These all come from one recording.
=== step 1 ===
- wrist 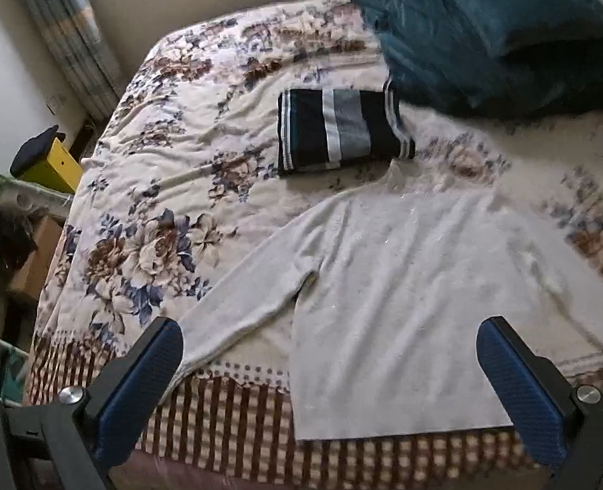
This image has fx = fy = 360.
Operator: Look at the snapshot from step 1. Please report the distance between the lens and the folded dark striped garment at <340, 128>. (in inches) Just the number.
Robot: 24.2
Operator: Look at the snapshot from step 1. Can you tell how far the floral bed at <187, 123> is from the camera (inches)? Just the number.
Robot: 31.7
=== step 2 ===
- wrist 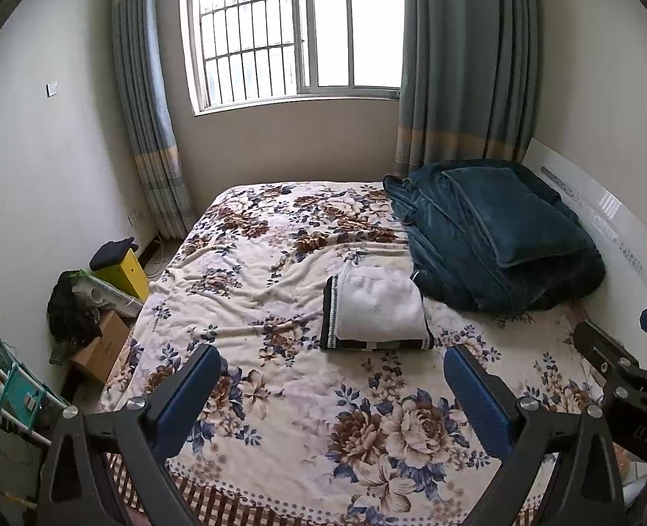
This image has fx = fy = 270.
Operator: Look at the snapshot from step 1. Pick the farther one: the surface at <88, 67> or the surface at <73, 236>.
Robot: surface at <88, 67>
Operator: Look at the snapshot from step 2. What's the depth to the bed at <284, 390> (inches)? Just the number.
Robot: 19.4
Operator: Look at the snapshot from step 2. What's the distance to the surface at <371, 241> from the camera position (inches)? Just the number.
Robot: 34.8
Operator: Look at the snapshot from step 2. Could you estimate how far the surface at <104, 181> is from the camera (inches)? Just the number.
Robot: 42.9
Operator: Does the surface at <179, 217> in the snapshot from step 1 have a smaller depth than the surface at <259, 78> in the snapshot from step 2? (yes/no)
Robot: Yes.
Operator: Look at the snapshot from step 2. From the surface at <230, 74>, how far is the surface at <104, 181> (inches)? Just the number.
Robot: 35.9
